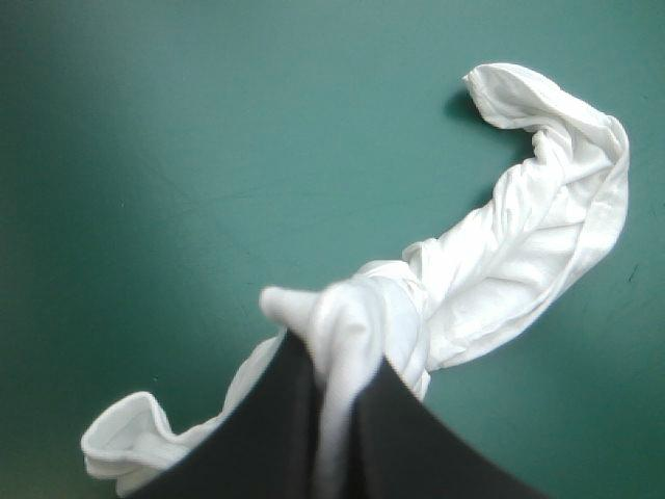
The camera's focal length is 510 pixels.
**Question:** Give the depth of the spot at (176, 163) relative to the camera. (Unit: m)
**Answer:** 0.401 m.

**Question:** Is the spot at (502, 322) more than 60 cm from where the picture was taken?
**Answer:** No.

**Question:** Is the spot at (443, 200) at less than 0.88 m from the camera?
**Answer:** Yes.

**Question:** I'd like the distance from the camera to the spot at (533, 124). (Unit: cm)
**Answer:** 43.0 cm.

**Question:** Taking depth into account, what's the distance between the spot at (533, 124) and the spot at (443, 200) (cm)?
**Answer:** 9.9 cm.

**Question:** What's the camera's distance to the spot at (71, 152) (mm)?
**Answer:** 392 mm.

